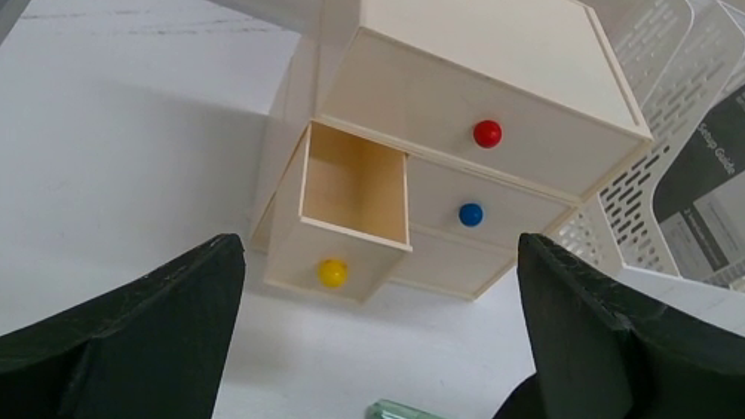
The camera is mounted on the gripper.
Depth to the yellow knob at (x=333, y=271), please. 36.2 cm
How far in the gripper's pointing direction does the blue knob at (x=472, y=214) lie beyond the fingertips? 18.5 cm
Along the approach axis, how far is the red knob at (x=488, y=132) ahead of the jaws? 18.9 cm
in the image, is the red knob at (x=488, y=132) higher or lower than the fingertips Higher
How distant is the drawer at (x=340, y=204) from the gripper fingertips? 30.5 cm
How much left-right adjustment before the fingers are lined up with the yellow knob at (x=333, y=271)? Left by 3.5 cm
